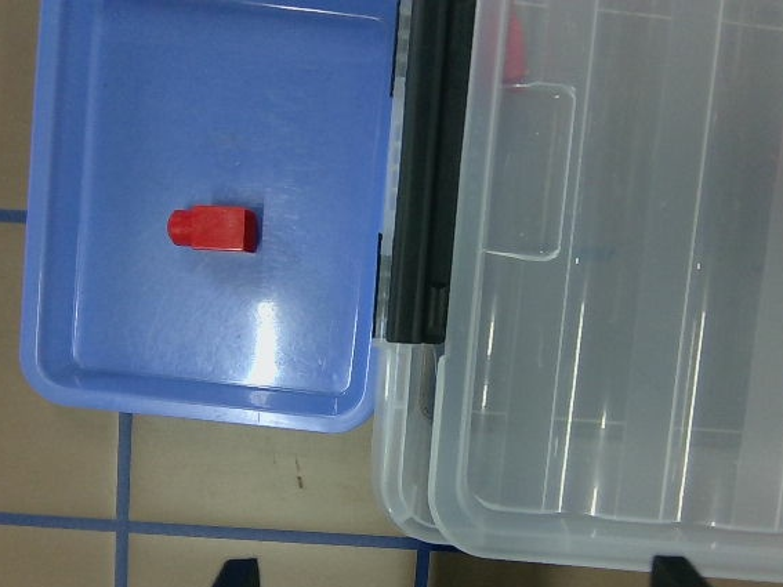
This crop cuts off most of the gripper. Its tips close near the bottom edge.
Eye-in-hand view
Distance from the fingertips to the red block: 36.0 centimetres.
